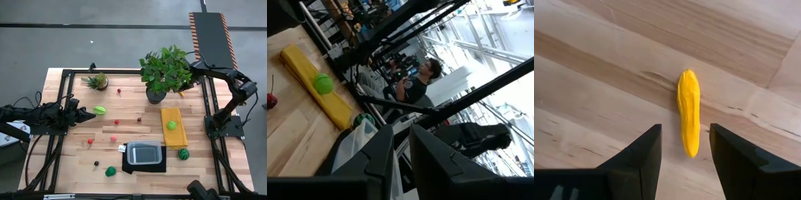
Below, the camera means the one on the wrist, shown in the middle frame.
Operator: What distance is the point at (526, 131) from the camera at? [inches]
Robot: 181.4 in.
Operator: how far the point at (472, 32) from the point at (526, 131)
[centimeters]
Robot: 241.5 cm.
